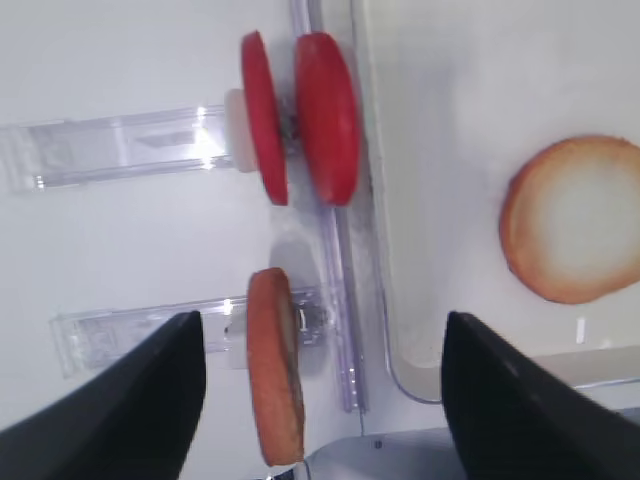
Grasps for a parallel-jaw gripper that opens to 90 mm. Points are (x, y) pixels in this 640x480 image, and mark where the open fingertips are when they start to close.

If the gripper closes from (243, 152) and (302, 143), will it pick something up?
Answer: Yes

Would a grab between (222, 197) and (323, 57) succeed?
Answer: No

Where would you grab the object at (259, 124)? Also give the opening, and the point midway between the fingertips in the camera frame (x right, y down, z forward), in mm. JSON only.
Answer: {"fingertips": [[256, 24], [279, 214]], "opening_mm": 90, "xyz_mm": [-26, -45, 237]}

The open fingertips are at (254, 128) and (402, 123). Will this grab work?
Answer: No

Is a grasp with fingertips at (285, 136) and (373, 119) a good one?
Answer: Yes

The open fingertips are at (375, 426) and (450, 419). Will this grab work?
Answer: No

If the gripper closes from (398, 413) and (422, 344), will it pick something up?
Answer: Yes

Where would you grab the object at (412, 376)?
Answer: [[401, 401], [415, 357]]

